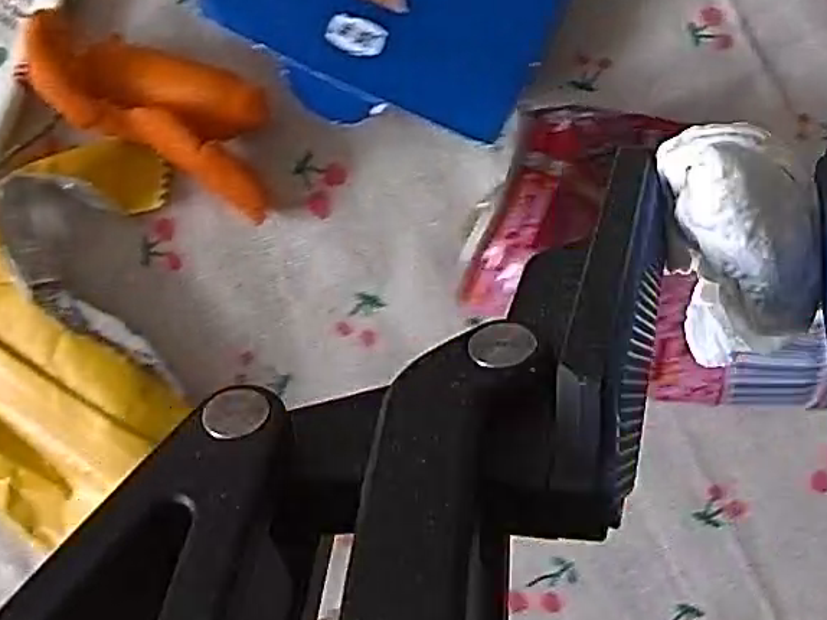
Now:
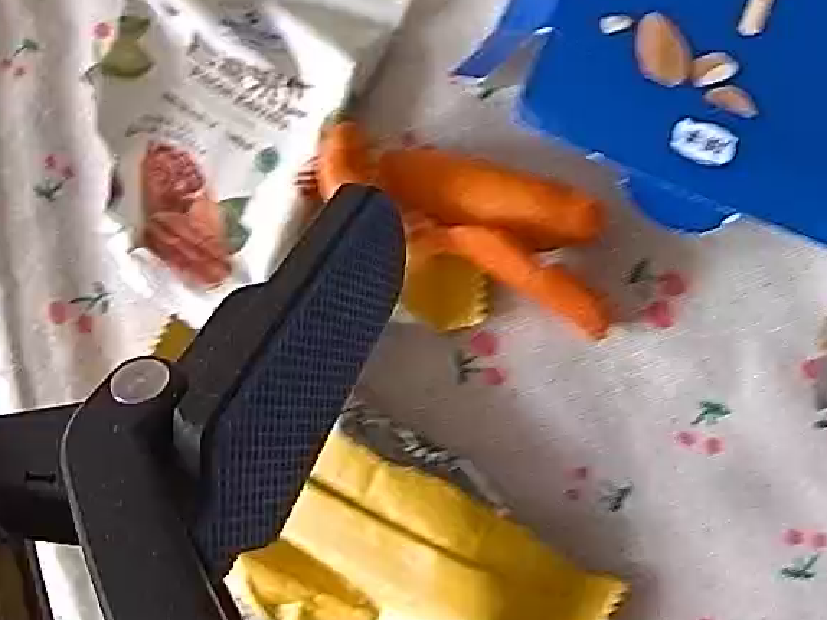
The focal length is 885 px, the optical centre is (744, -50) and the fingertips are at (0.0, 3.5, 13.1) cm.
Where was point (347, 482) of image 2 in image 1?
[34, 349]
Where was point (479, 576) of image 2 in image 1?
[140, 444]
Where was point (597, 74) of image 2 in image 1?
out of view
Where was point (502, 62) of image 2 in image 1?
out of view
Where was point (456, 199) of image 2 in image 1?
[135, 84]
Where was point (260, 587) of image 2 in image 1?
out of view
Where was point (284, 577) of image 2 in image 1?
out of view
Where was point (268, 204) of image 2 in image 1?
out of view
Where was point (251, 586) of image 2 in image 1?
out of view
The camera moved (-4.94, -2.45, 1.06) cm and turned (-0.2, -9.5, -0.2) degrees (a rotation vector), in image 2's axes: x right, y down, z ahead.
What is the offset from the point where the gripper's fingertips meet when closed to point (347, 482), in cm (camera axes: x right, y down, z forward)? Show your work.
In image 1: (34, 349)
Lens distortion: large, but it mostly cancels out here
With the camera's turn undone = (34, 349) rotated by (0.2, 9.5, 0.2) degrees = (248, 301)
Disparity in y = 301 - 482 = -181 px
Pixels from centre = 301 - (-50) = 351 px
Depth = (focal length * move down - pixels from centre * move ahead) / disparity = (885 * (-2.45) - 351 * 1.06) / (-181) = (-2168.25 - 372.06) / (-181) = -2540.31 / (-181) = 14.0 cm
Right of the camera: about -7.9 cm
Down from the camera: about 10.6 cm
From the fingertips = (right, down, depth) - fingertips = (-7.9, 10.6, 14.0) - (0.0, 3.5, 13.1) = (-7.9, 7.1, 0.9) cm
Would the fingertips close on that exact spot? no
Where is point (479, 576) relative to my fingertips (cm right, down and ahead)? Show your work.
In image 1: (140, 444)
Lens distortion: large, but it mostly cancels out here
With the camera's turn undone = (140, 444) rotated by (0.2, 9.5, 0.2) degrees = (334, 394)
Disparity in y = 394 - 576 = -182 px
Pixels from centre = 394 - (-50) = 444 px
Depth = (focal length * move down - pixels from centre * move ahead) / disparity = (885 * (-2.45) - 444 * 1.06) / (-182) = (-2168.25 - 470.64) / (-182) = -2638.89 / (-182) = 14.5 cm
Right of the camera: about -5.5 cm
Down from the camera: about 13.1 cm
From the fingertips = (right, down, depth) - fingertips = (-5.5, 13.1, 14.5) - (0.0, 3.5, 13.1) = (-5.5, 9.6, 1.4) cm
Would the fingertips close on that exact spot? no
